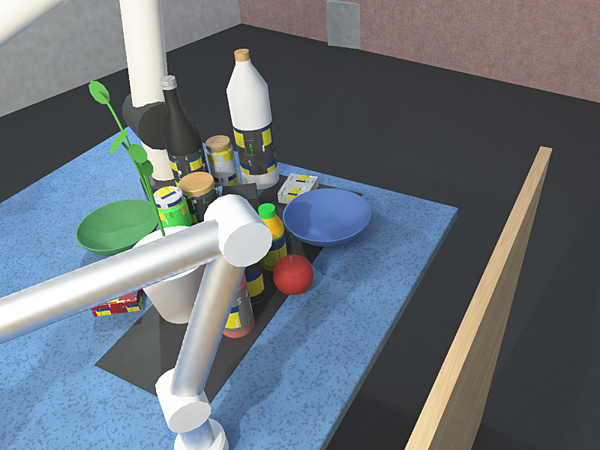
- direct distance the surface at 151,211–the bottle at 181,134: 19.1 cm.
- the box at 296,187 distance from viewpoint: 113.5 cm.
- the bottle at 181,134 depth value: 102.0 cm.
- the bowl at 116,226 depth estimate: 111.0 cm.
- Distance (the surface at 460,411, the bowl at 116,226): 78.5 cm.
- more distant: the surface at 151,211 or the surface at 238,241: The surface at 151,211.
